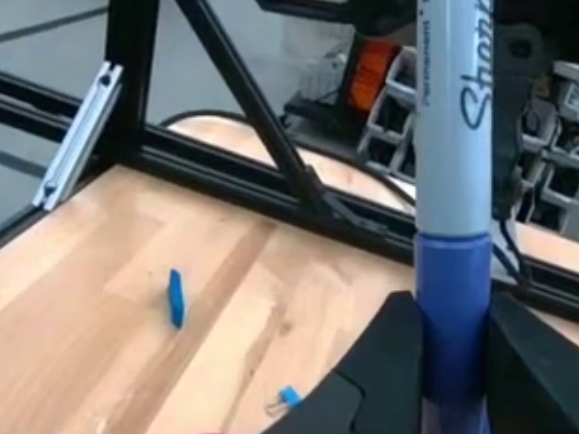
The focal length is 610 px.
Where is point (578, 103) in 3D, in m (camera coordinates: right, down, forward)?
(1.021, -0.404, 1.997)

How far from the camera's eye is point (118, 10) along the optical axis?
1.947 ft

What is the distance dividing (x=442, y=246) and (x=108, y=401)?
371 millimetres

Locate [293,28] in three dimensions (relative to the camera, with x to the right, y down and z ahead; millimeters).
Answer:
(34, -1125, 3640)

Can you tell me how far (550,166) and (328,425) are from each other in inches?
90.28

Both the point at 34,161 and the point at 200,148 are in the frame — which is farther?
the point at 34,161

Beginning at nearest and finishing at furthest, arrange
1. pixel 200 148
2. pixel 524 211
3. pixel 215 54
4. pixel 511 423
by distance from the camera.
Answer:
1. pixel 511 423
2. pixel 215 54
3. pixel 200 148
4. pixel 524 211

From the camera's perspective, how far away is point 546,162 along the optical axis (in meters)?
2.102

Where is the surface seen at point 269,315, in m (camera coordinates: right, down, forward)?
(-0.015, 0.084, 0.522)

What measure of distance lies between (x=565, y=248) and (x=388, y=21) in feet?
2.044

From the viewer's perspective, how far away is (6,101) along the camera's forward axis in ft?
2.317

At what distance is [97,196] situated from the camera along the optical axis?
0.616 metres

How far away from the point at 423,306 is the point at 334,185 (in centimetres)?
63.2

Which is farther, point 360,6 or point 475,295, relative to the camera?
point 360,6

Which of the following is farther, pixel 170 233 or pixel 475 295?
pixel 170 233

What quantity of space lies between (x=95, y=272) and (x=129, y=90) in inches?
7.95

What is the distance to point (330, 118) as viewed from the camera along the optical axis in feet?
8.628

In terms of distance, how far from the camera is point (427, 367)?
0.332 ft

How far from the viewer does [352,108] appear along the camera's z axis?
2.567 metres

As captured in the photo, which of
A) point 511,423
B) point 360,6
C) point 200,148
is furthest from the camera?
point 200,148

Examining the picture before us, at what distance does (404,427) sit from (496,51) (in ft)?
0.566

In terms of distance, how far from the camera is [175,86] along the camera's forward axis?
113.48 inches

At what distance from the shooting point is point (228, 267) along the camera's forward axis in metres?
0.565
